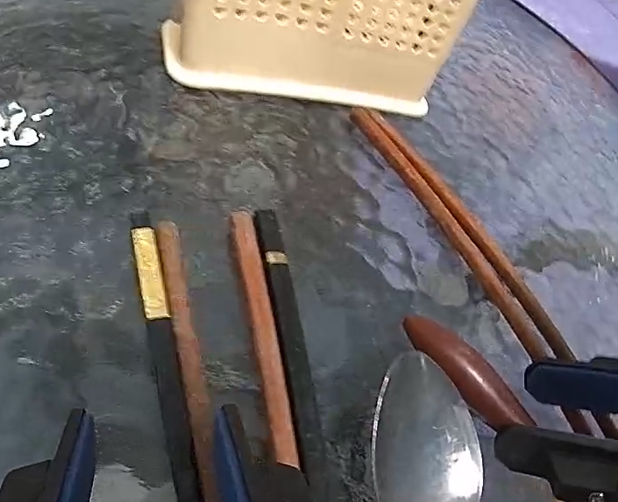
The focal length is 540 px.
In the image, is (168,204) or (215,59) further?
(215,59)

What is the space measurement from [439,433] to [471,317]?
72 millimetres

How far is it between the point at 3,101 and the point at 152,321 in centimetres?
12.4

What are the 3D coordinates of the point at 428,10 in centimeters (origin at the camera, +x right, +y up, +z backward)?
(6.0, 10.7, -22.4)

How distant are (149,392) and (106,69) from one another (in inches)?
6.20

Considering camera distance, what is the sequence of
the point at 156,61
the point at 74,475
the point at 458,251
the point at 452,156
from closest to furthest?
the point at 74,475
the point at 458,251
the point at 156,61
the point at 452,156

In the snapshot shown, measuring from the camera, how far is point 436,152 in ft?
0.85

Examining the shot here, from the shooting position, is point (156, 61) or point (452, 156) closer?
point (156, 61)

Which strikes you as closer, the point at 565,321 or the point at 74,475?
the point at 74,475

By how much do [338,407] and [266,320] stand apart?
0.111 ft

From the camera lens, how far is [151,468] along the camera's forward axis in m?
0.12

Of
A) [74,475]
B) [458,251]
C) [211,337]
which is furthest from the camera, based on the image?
[458,251]

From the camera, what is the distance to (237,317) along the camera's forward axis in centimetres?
16.2

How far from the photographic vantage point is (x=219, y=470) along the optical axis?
0.330 ft

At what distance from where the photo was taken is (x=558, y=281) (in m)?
0.23

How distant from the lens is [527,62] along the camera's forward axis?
409 mm

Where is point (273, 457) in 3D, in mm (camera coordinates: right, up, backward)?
(-8, -54, -134)

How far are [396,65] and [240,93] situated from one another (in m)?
0.08

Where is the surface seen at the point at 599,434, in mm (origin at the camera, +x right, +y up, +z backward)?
(118, -66, -179)

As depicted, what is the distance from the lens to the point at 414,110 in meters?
0.27

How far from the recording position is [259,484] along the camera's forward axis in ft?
0.29

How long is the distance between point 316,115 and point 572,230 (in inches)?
5.86

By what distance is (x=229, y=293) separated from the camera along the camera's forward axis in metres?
0.17
